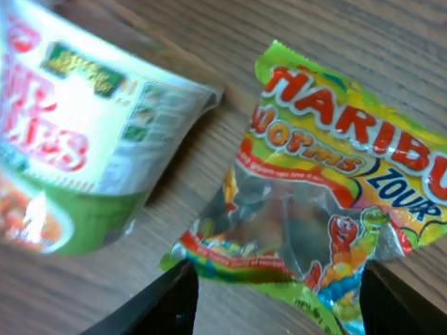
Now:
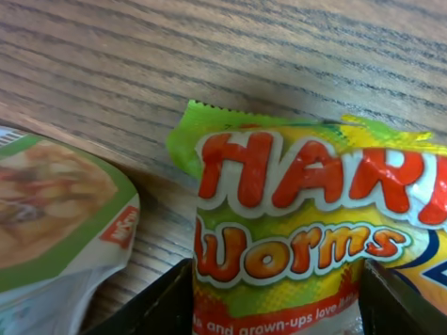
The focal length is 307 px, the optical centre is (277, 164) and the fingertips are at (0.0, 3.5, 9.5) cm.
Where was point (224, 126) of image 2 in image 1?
[289, 62]
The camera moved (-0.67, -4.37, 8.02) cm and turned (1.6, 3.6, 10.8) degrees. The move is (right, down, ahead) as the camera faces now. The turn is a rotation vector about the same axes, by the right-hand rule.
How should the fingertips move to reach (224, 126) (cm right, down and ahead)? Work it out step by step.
Match in image 1: (289, 62)
Lens distortion: small
Corrected for the turn = (289, 62) rotated by (-1.6, -3.6, -10.8) degrees = (251, 73)
Shift in y = 73 - 126 = -53 px
Pixels from centre = 73 - 164 = -91 px
Depth = (focal length × move down - pixels from centre × move ahead) / shift = (307 × (-4.37) - (-91) × 8.02) / (-53) = (-1341.59 - (-729.82)) / (-53) = -611.77 / (-53) = 11.5 cm
Right of the camera = (x - centre x) × depth / focal length = (224 - 277) × 11.5 / 307 = -2.0 cm
Down from the camera = (y - centre y) × depth / focal length = (126 - 164) × 11.5 / 307 = -1.4 cm
Offset = (right, down, depth) - fingertips = (-2.0, -1.4, 11.5) - (0.0, 3.5, 9.5) = (-2.0, -4.9, 2.0) cm
Between the fingers? no
